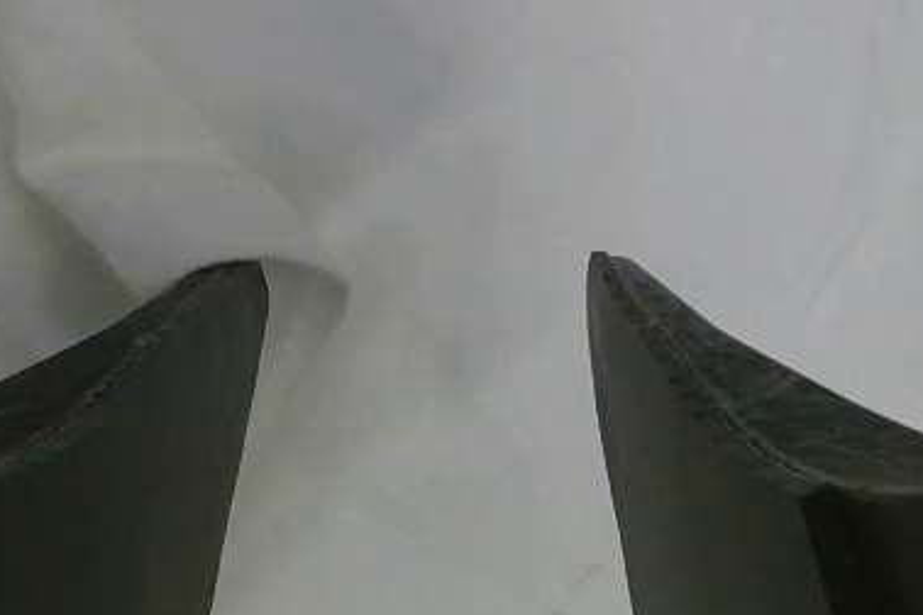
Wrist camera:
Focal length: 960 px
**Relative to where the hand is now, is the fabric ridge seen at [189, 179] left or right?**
Left.

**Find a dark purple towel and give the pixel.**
No dark purple towel visible.

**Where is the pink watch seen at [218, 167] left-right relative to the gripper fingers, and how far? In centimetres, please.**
No pink watch in view.

